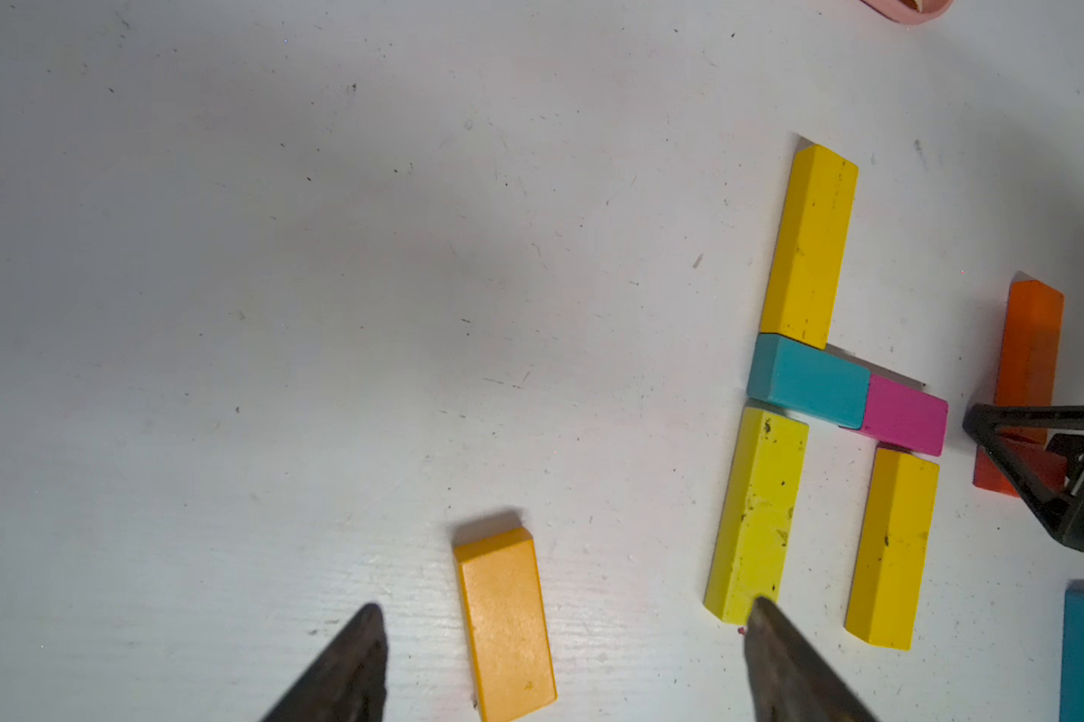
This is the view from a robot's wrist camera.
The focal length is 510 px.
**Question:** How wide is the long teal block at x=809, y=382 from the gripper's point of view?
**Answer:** 2.9 cm

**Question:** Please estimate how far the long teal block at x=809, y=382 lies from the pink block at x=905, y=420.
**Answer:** 6.7 cm

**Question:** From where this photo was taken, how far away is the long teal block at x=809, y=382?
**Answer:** 23.7 cm

